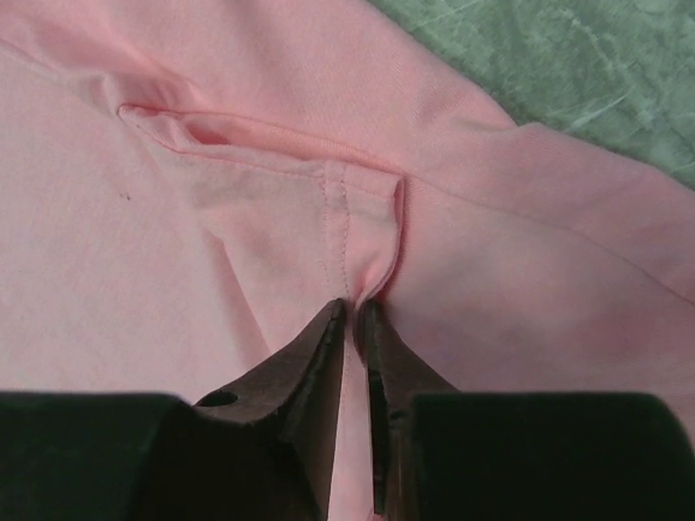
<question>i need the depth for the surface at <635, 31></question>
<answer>10.5 cm.</answer>
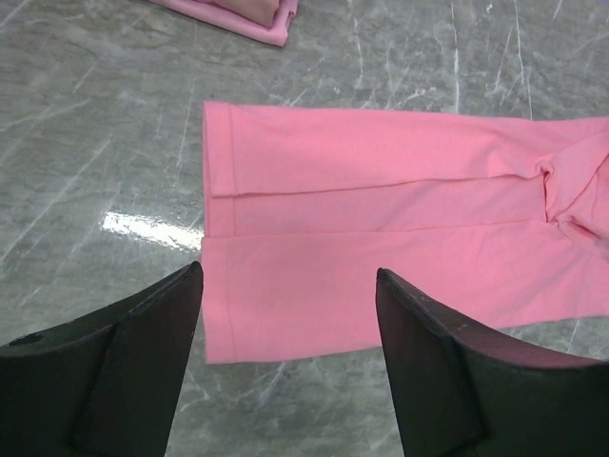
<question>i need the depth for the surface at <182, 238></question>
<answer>32.3 cm.</answer>
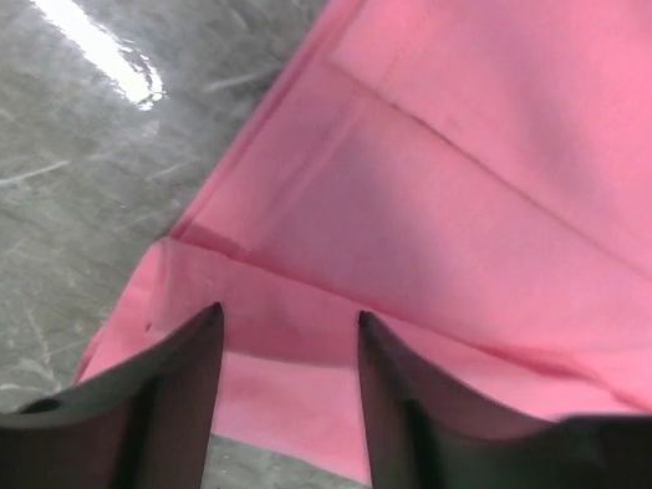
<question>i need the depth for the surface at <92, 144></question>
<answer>14.7 cm.</answer>
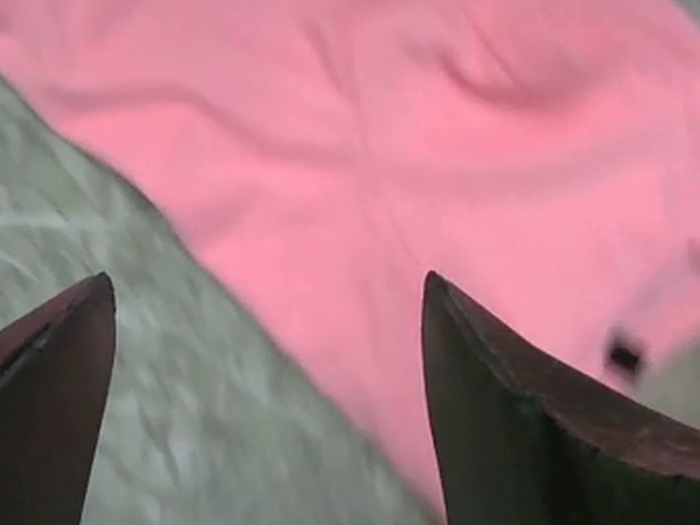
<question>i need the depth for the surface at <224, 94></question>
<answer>31.7 cm.</answer>
